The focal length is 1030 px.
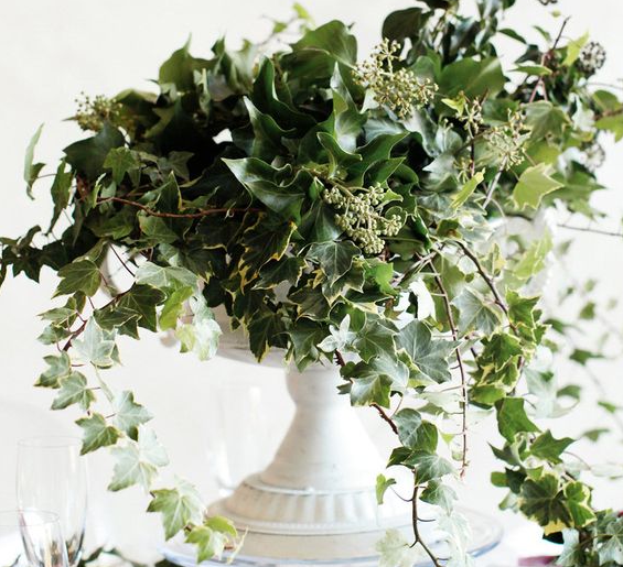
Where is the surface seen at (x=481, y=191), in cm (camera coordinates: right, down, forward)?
(16, -9, 95)

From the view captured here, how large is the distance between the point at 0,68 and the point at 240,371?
2.74 feet

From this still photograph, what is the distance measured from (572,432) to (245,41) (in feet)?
4.76

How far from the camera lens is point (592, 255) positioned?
7.03 ft

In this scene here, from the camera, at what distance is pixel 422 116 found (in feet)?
2.89

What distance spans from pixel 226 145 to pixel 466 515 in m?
0.50

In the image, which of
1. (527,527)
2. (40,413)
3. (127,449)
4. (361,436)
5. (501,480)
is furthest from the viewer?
(40,413)

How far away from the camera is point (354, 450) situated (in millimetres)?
1036

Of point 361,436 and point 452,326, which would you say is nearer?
point 452,326

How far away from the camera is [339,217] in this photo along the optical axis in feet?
2.44

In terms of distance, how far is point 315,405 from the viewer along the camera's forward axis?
1032 mm

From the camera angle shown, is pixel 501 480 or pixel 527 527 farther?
pixel 527 527

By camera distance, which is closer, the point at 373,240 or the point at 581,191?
the point at 373,240

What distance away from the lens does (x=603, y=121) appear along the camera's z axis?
42.2 inches

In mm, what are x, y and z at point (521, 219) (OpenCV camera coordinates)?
(207, -63, 1011)

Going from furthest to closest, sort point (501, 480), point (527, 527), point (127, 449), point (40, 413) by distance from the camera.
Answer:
point (40, 413), point (527, 527), point (501, 480), point (127, 449)

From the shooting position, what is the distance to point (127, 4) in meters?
2.22

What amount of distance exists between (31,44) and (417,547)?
1.74 metres

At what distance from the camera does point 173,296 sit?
74 centimetres

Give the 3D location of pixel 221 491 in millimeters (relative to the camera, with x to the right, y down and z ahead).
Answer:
(-112, 258, 1272)

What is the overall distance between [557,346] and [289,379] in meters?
0.27

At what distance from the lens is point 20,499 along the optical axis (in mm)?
935

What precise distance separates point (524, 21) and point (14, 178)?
1.14 meters
